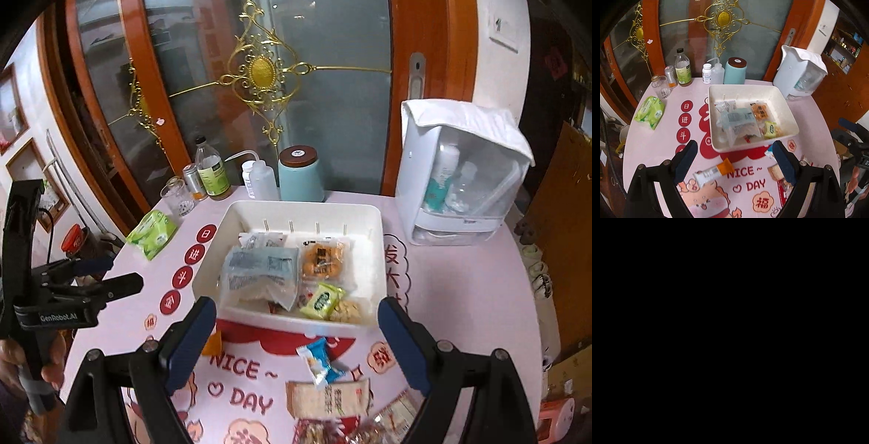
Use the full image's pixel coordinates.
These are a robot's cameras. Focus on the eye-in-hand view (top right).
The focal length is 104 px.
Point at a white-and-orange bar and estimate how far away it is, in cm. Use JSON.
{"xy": [712, 173], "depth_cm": 27.0}
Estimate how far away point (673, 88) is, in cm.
45.1
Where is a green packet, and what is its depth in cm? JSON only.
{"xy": [771, 129], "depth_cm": 35.6}
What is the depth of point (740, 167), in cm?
31.0
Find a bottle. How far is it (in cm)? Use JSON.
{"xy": [682, 69], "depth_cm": 38.0}
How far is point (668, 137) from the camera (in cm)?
32.0
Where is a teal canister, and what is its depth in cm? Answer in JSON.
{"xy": [735, 70], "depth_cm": 42.1}
